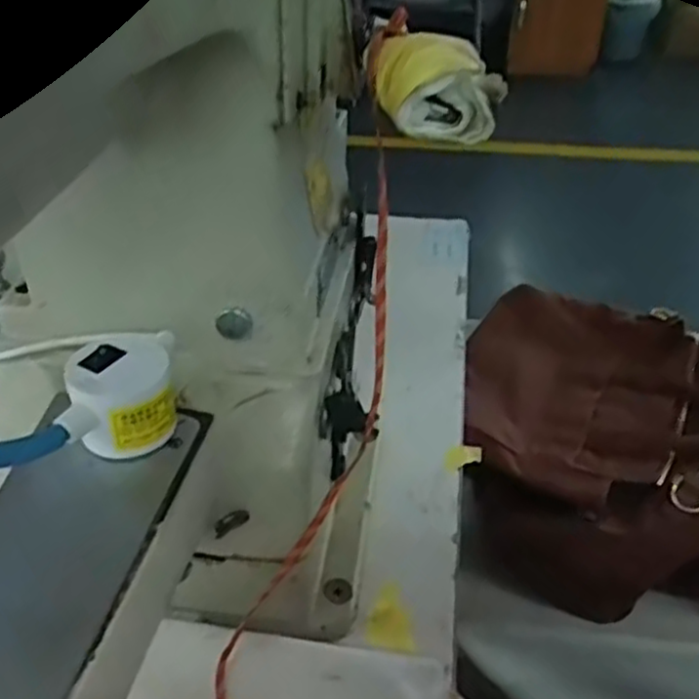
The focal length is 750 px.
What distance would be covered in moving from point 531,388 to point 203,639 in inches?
18.20

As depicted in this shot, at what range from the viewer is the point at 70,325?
31.3cm

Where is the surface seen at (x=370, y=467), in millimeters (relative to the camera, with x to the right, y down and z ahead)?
(13, 75, 476)

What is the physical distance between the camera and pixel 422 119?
248 mm

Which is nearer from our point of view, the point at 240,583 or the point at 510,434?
the point at 240,583

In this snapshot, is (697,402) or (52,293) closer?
(52,293)

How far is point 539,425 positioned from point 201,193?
505 millimetres

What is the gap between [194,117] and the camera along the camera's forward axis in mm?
249

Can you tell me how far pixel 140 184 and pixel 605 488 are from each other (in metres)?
0.48

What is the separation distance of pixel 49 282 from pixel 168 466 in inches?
3.74

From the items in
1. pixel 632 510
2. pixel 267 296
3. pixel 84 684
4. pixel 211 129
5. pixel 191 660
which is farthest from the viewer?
pixel 632 510

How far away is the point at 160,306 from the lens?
29.8 cm

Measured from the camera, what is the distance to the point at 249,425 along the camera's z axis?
31.1cm

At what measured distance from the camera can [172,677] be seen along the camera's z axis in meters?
0.34

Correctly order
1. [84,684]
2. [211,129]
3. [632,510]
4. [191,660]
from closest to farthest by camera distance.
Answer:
1. [84,684]
2. [211,129]
3. [191,660]
4. [632,510]

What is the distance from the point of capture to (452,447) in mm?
503

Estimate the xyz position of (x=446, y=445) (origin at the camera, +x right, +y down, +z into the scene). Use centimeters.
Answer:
(6.6, 6.5, 50.3)

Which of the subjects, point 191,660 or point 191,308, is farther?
point 191,660

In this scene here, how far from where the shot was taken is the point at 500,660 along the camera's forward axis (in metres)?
0.65

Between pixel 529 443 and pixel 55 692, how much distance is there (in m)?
0.53

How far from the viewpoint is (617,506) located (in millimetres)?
594

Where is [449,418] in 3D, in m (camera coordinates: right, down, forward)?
(0.070, 0.048, 0.524)

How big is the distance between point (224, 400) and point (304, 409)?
33mm
